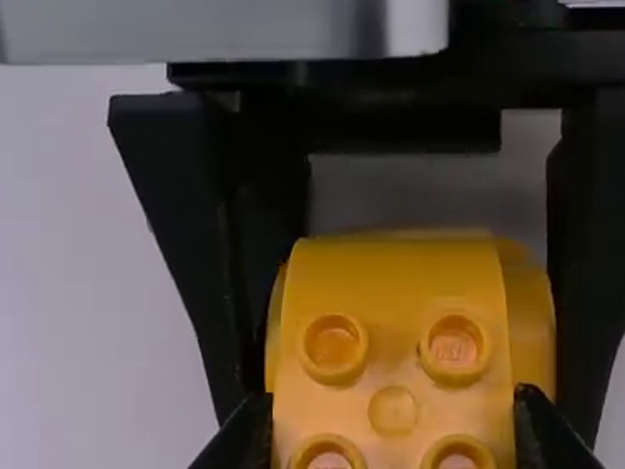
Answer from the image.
<question>State the distance between the gripper fingertips and the rounded yellow brick at (394, 409). Report lengths in centimetres.</question>
<answer>about 1.2cm</answer>
